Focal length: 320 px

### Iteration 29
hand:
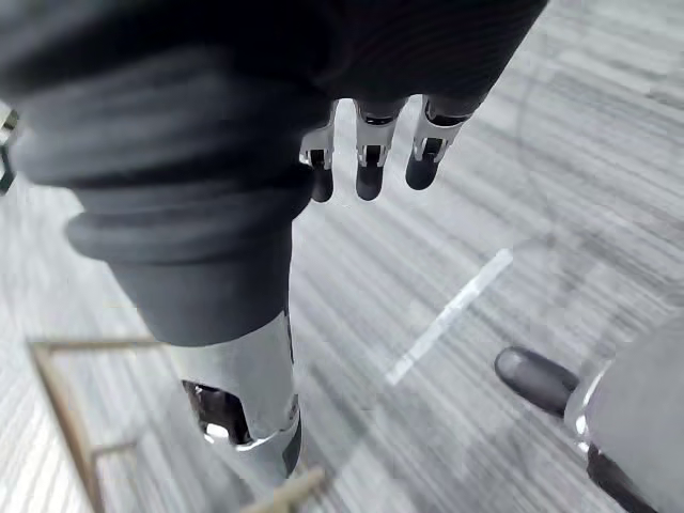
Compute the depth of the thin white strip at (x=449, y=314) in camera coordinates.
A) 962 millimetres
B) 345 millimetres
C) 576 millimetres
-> C) 576 millimetres
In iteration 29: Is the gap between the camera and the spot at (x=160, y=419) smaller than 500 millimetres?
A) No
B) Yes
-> A) No
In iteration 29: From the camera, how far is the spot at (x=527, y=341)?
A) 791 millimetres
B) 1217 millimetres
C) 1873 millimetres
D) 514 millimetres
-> D) 514 millimetres

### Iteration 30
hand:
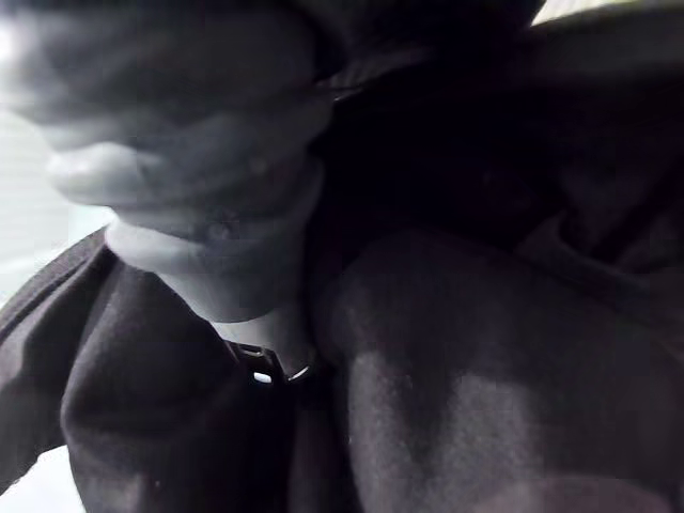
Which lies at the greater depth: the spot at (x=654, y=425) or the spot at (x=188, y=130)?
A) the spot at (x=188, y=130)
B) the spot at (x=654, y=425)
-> B) the spot at (x=654, y=425)
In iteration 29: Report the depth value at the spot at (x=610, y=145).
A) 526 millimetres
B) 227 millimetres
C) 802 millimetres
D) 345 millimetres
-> A) 526 millimetres
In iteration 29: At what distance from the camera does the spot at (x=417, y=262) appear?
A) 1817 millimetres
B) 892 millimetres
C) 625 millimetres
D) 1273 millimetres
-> C) 625 millimetres
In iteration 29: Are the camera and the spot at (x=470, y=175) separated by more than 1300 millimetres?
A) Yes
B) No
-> B) No
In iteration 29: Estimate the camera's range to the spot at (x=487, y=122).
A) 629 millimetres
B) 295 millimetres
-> A) 629 millimetres
